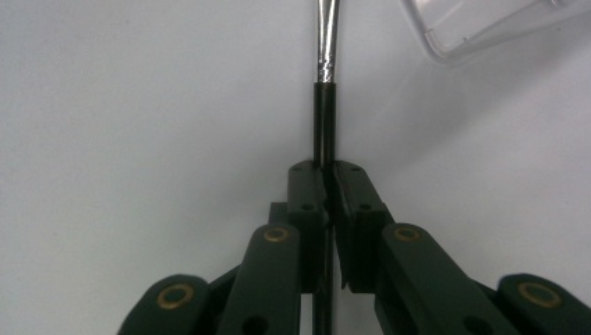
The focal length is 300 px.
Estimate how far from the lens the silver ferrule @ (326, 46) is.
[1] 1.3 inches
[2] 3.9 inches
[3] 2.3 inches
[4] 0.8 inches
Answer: [2] 3.9 inches
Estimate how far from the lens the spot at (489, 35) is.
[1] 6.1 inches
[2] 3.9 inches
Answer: [2] 3.9 inches
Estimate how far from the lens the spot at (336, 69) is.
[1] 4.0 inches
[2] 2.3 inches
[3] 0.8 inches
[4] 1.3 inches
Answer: [1] 4.0 inches
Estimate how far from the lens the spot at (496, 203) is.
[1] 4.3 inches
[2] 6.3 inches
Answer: [1] 4.3 inches
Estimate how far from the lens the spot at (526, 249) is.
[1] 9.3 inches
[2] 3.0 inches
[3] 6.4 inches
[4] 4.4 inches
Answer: [4] 4.4 inches
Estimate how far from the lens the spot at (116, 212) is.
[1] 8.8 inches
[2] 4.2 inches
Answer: [2] 4.2 inches
